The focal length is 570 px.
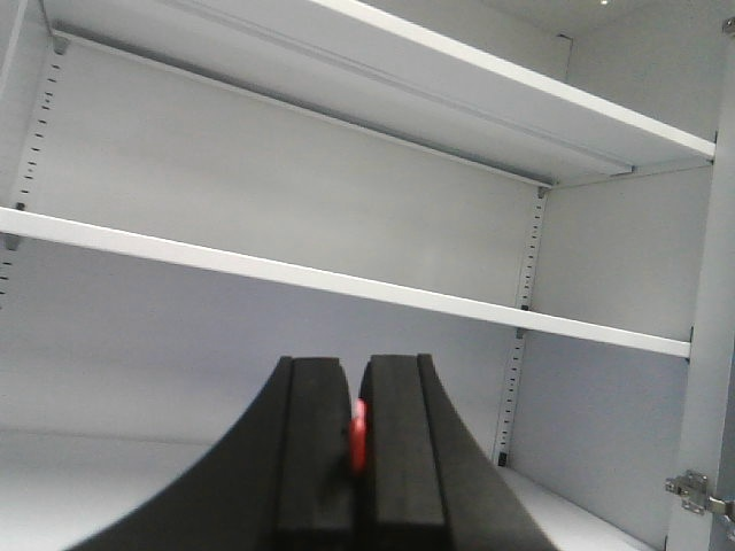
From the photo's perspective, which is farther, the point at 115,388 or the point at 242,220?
the point at 242,220

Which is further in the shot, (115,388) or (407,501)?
(115,388)

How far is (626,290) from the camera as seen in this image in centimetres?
87.0

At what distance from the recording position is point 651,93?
897mm

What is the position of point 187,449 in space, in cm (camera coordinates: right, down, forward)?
(-23.5, 28.3, 80.5)

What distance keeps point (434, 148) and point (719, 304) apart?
480 millimetres

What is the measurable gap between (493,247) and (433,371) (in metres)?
0.971

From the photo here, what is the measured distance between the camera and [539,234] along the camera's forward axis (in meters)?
1.075

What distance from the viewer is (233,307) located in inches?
33.75

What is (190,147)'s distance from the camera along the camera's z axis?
839mm

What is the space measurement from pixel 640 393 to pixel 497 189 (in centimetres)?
41.9

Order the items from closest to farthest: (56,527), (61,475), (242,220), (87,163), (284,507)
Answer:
(284,507)
(56,527)
(61,475)
(87,163)
(242,220)

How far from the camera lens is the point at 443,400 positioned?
0.097m

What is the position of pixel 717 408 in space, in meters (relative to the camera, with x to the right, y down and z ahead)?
(0.440, 0.191, 0.684)

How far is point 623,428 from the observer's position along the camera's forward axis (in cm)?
83.0

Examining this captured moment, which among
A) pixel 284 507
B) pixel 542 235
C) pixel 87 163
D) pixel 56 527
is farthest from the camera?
pixel 542 235

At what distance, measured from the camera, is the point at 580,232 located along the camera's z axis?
0.979 m

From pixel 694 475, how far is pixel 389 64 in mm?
621

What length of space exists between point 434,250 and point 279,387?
35.96 inches

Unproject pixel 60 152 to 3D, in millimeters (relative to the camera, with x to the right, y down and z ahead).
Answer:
(-401, -135, 777)

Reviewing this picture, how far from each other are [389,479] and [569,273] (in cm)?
98.3

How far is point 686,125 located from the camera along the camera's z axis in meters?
0.826

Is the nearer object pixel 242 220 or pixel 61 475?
pixel 61 475
